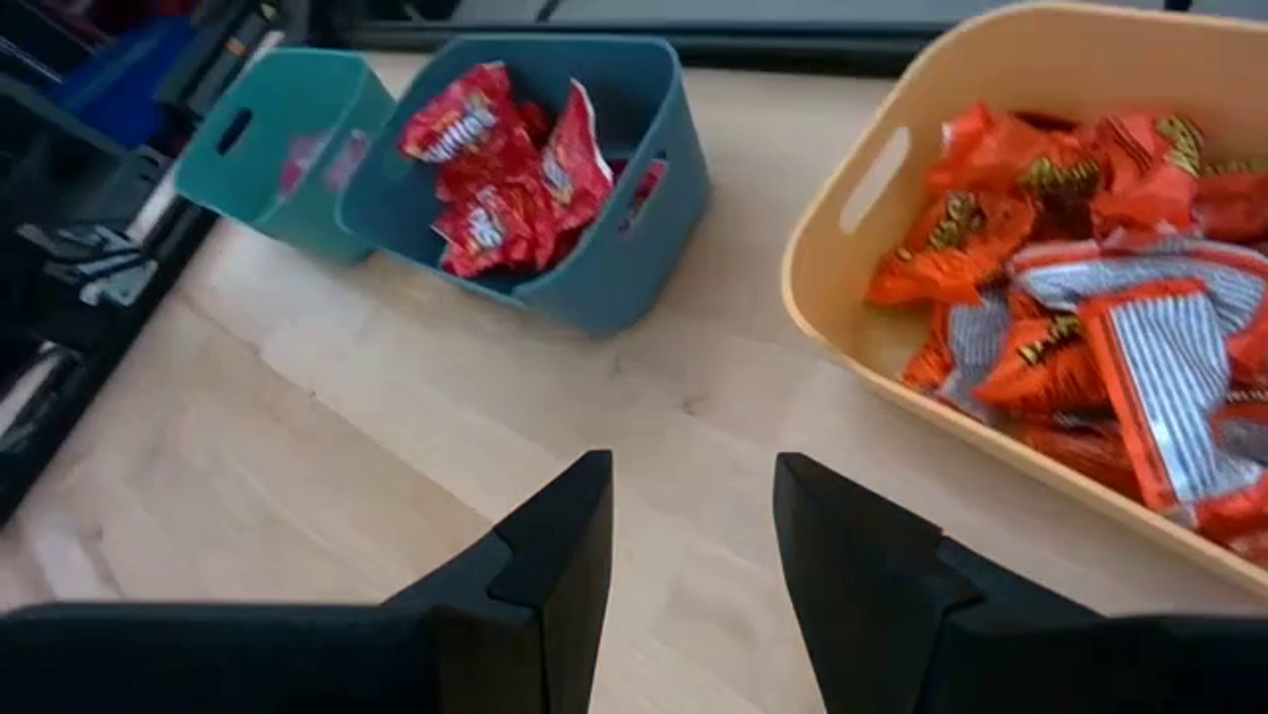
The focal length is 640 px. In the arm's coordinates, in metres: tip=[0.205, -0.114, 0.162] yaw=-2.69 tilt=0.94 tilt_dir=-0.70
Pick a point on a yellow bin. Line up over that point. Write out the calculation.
Yellow bin: at (1062, 58)
Spot straight below the gripper: (884, 590)
Error right in the image: about 0.100 m
Error up in the image: about 0.166 m
Image right, in the arm's axes = (cos(yaw), sin(yaw)) = (cos(-2.69), sin(-2.69)) = (-0.900, -0.436)
Image up, in the arm's axes = (-sin(yaw), cos(yaw)) = (0.436, -0.900)
Move = error right * image right + error up * image up = 0.100 * (-0.900, -0.436) + 0.166 * (0.436, -0.900) = (-0.018, -0.193) m
New position = tip + move = (0.205, -0.114) + (-0.018, -0.193) = (0.187, -0.307) m
Length of the move = sqrt((-0.018)^2 + (-0.193)^2) = 0.194 m
Already lined up (within 0.02 m)? 0.194 >= 0.02, so no
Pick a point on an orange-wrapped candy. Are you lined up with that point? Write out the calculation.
Orange-wrapped candy: at (971, 229)
Spot straight below the gripper: (884, 590)
Error right in the image: about 0.059 m
Error up in the image: about 0.126 m
Image right, in the arm's axes = (cos(yaw), sin(yaw)) = (cos(-2.69), sin(-2.69)) = (-0.900, -0.436)
Image up, in the arm's axes = (-sin(yaw), cos(yaw)) = (0.436, -0.900)
Move = error right * image right + error up * image up = 0.059 * (-0.900, -0.436) + 0.126 * (0.436, -0.900) = (0.002, -0.139) m
New position = tip + move = (0.205, -0.114) + (0.002, -0.139) = (0.207, -0.253) m
Length of the move = sqrt(0.002^2 + (-0.139)^2) = 0.139 m
Lined up (within 0.02 m)? 0.139 >= 0.02, so no
